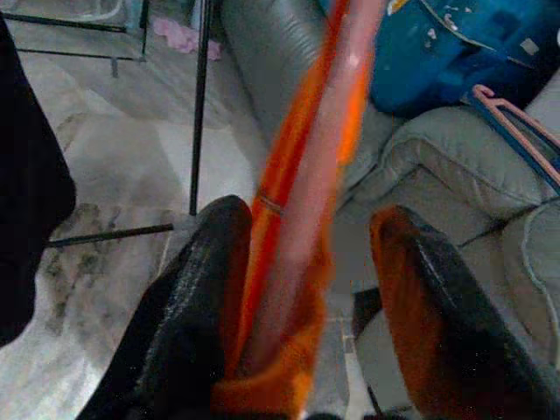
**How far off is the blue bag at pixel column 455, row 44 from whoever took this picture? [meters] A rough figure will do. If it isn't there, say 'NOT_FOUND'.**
Depth: 0.61 m.

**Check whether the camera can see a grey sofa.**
Yes.

